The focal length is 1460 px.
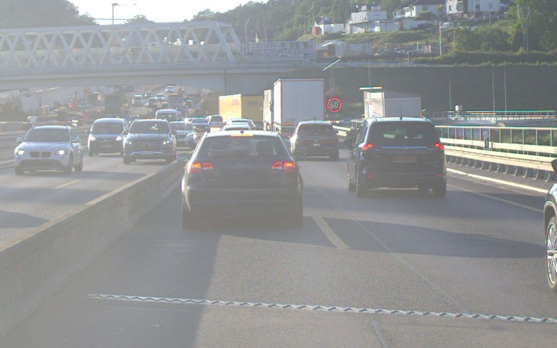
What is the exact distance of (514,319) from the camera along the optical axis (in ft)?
36.5

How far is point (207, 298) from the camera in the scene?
12.7 metres

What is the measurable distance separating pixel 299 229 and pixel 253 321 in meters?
9.01

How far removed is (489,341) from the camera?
1007 centimetres

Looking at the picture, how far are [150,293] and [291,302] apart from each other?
4.96 ft

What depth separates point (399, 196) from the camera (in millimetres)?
29049

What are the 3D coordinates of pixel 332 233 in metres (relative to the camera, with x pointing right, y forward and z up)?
(0.73, 20.05, -0.81)

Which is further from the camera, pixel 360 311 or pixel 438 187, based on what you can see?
pixel 438 187

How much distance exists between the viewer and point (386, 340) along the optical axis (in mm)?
10284

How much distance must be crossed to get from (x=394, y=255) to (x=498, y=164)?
2733 centimetres

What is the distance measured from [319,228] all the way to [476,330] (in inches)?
385

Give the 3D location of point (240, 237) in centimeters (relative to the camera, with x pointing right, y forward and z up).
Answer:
(-51, 1942, -84)

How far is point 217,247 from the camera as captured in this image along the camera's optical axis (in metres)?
17.7

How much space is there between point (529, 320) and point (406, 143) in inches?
687

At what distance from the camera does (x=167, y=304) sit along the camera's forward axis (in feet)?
40.6

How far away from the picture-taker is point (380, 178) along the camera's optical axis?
2819 cm

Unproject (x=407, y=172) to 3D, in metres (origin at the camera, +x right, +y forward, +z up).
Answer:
(2.52, 28.39, 0.04)

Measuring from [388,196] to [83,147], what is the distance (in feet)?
65.6

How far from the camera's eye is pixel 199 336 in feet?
34.2
